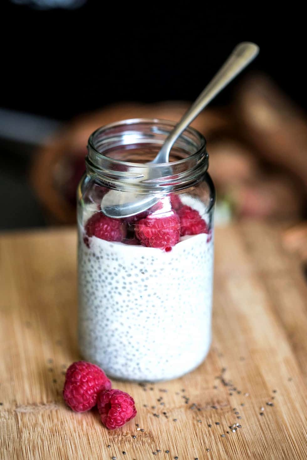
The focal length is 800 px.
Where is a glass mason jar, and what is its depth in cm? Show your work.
Position in the image: (145, 253)
Edge pixels: (145, 380), (147, 120)
Size in the image = sqrt((147 - 145)^2 + (380 - 120)^2) = 260 px
Real size: about 13.5 cm
Distance from the camera = focal length * real size / size in the image = 800 * 13.5 / 260 = 41.5 cm
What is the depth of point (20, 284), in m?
0.517
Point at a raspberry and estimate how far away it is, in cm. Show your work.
Position in the image: (84, 385)
Edge pixels: (73, 410), (93, 364)
Size in the image = sqrt((93 - 73)^2 + (410 - 364)^2) = 50 px
Real size: about 2.5 cm
Distance from the camera = focal length * real size / size in the image = 800 * 2.5 / 50 = 40.0 cm
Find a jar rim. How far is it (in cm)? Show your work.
Position in the image: (145, 170)
Edge pixels: (88, 153), (207, 160)
Size in the image = sqrt((207 - 88)^2 + (160 - 153)^2) = 119 px
Real size: about 6.0 cm
Distance from the camera = focal length * real size / size in the image = 800 * 6.0 / 119 = 40.3 cm
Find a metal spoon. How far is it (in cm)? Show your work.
Position in the image: (210, 91)
Edge pixels: (113, 217), (252, 43)
Size in the image = sqrt((252 - 113)^2 + (217 - 43)^2) = 223 px
Real size: about 11.2 cm
Distance from the camera = focal length * real size / size in the image = 800 * 11.2 / 223 = 40.2 cm
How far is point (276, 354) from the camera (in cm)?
45.8
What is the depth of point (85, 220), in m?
0.416
